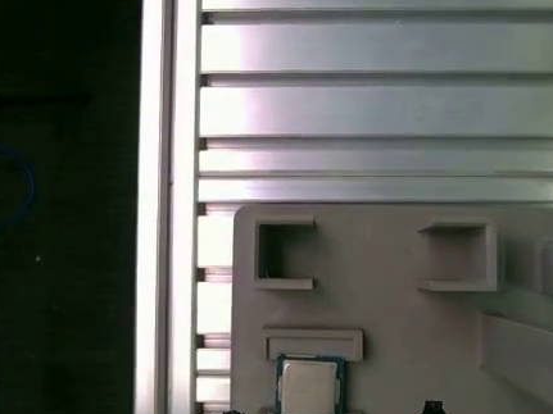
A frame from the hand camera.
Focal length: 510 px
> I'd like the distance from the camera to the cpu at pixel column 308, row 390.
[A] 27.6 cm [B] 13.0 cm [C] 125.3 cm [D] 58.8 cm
A
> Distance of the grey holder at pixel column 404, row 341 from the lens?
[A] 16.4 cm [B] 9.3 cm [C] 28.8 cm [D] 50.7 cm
C
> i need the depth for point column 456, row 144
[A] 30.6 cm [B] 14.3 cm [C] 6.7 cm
A
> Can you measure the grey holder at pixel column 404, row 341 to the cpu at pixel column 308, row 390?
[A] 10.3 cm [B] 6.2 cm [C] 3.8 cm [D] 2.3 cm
B
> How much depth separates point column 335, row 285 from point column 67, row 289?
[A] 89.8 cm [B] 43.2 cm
A
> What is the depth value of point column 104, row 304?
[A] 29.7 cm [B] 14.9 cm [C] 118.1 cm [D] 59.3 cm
C
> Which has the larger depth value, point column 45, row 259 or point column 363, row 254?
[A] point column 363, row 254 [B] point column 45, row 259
B
